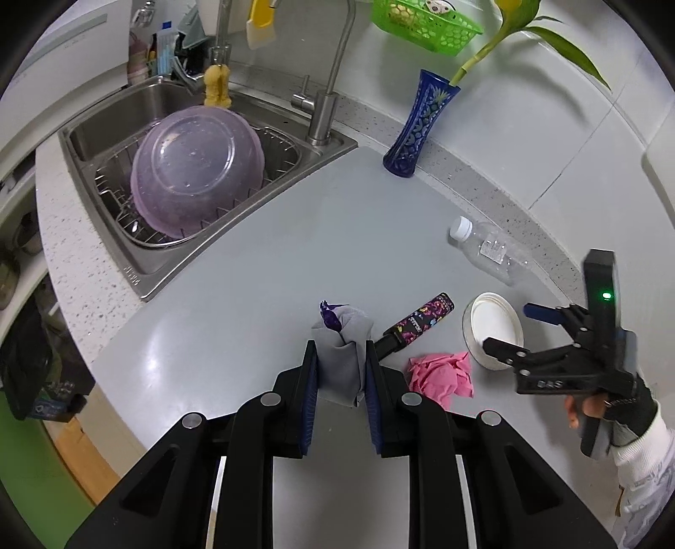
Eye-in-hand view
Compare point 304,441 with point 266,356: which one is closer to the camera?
Point 304,441.
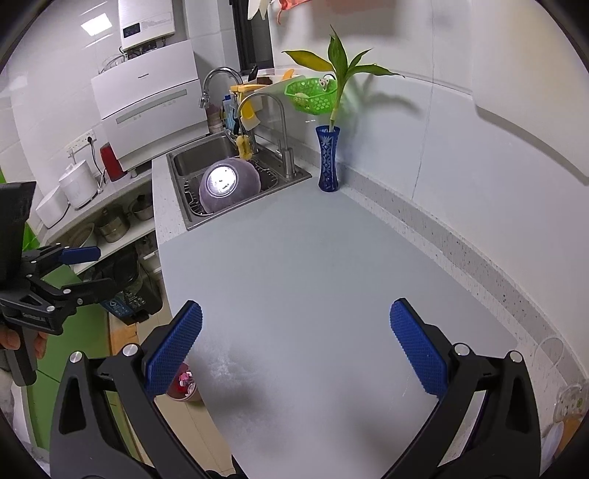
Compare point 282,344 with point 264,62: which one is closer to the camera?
Point 282,344.
